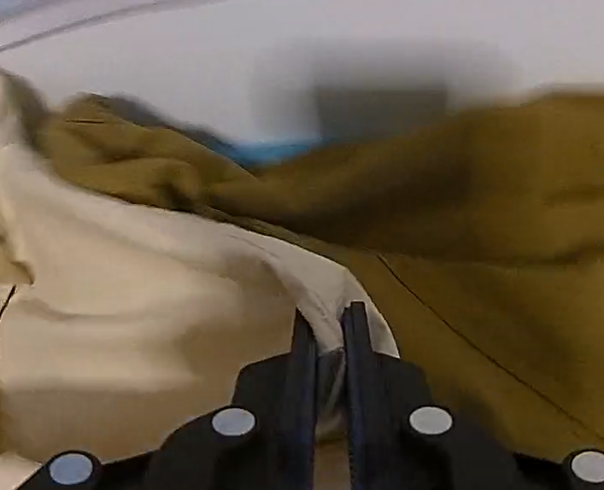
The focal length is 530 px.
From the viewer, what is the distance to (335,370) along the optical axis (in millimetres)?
111

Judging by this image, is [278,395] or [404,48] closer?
[278,395]

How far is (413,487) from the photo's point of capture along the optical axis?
7.1cm

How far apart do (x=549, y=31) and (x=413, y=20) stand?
0.059 metres

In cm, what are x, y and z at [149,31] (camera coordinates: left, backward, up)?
(7.2, -22.7, 9.8)

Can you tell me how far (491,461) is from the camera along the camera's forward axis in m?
0.069

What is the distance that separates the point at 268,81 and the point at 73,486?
0.212 meters

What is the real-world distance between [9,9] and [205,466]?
0.826ft

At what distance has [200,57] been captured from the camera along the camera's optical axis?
23.8cm

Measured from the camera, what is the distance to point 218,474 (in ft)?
0.227

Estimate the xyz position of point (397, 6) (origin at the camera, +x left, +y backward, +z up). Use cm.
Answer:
(-3.9, -20.0, 9.7)

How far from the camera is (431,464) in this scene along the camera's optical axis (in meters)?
0.073

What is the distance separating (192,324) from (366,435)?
0.319 ft

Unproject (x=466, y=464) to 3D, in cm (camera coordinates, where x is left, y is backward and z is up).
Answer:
(-2.3, -6.9, -3.2)

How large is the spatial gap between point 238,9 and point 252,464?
193 mm

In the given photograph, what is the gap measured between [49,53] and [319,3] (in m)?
0.147

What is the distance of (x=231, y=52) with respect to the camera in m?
0.233

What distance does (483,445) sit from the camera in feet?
0.237

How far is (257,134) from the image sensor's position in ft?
0.905
